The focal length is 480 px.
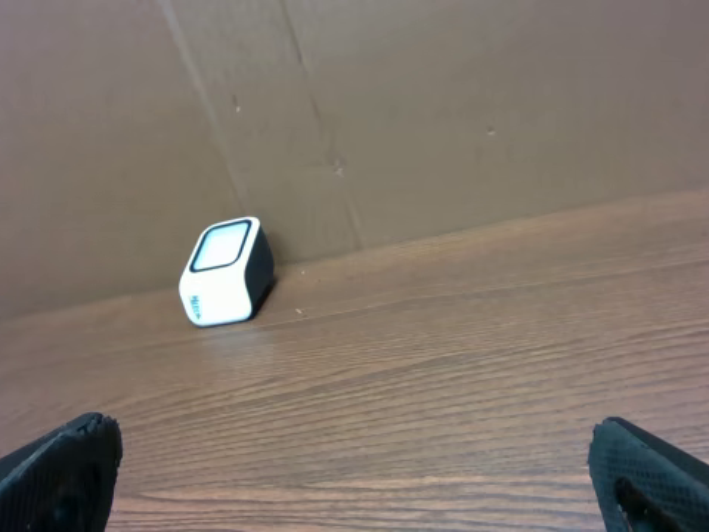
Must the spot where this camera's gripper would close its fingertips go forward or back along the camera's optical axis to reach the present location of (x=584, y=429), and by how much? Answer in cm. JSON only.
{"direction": "forward", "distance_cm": 20.6}

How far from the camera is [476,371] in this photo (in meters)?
0.38

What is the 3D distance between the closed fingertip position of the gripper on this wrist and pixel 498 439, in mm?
252

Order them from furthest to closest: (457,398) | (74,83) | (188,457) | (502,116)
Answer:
(74,83), (502,116), (188,457), (457,398)

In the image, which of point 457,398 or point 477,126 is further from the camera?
point 477,126

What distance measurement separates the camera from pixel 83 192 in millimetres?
719

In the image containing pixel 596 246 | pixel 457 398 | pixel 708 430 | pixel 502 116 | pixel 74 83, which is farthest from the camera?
pixel 74 83

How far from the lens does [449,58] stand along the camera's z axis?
1.750 ft

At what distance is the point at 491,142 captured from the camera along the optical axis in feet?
1.86

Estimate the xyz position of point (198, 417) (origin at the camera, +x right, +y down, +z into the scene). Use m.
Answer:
(-0.140, 0.136, 0.434)

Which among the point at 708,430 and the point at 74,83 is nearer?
the point at 708,430

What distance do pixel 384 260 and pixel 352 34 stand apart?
0.27 meters

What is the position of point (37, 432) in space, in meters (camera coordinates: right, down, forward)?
(-0.321, 0.169, 0.489)

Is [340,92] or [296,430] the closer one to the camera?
[296,430]

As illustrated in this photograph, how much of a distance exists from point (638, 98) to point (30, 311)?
0.99 meters

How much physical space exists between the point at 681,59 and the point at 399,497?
0.52m

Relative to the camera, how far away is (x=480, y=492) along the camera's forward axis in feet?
0.93

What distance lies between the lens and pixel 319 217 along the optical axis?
0.66 metres

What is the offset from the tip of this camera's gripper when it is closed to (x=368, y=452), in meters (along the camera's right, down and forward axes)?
(0.008, 0.097, 0.242)

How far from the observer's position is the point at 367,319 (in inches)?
19.53

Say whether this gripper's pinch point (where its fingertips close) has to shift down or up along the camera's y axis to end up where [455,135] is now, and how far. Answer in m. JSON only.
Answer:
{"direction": "up", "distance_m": 0.191}

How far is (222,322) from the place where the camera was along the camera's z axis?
58.2cm

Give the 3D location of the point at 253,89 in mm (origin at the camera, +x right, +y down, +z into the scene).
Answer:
(-125, -218, 593)

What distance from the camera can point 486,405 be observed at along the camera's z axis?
1.128 feet

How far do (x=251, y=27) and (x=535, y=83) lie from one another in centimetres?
33.2

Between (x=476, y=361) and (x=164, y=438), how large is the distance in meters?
0.28

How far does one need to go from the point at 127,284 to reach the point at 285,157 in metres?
0.36
